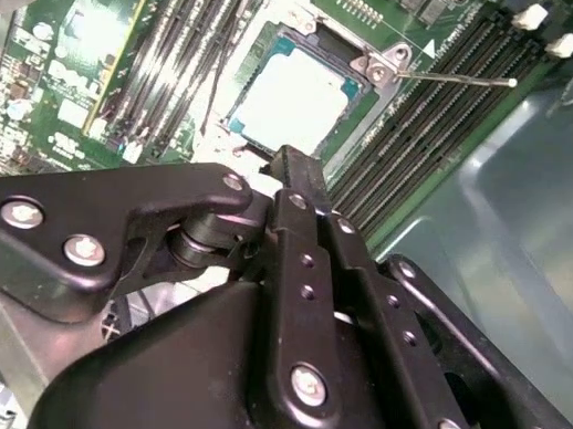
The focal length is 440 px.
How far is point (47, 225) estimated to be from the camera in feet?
0.233

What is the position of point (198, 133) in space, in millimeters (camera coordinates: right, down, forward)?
(-46, -43, 227)

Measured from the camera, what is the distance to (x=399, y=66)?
20.7cm

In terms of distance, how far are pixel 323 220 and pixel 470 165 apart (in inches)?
5.26

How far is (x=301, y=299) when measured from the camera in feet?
0.275

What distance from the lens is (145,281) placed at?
0.104 m

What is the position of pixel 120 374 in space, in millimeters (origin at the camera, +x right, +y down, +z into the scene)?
(-23, 22, 59)

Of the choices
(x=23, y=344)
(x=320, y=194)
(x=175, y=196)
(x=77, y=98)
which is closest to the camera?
(x=23, y=344)

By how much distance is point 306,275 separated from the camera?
0.301 ft

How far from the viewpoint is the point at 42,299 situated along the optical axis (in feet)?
0.219

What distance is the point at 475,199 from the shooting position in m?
0.219

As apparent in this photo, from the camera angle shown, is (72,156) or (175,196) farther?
(72,156)

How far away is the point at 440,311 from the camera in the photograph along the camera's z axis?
0.377 ft

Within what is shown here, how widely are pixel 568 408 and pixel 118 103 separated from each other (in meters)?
0.217

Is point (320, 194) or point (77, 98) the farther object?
point (77, 98)

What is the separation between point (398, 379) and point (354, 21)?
6.57 inches

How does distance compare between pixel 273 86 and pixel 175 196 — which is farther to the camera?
pixel 273 86

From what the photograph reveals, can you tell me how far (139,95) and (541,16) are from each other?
18.0cm

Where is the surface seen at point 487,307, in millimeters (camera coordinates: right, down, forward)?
(80, 37, 179)

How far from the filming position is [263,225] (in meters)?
0.119

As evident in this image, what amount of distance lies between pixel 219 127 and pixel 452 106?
116 mm

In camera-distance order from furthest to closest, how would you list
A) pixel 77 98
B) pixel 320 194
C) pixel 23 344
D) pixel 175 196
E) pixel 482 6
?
pixel 77 98 > pixel 482 6 > pixel 320 194 > pixel 175 196 > pixel 23 344

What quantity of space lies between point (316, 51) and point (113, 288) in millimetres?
161
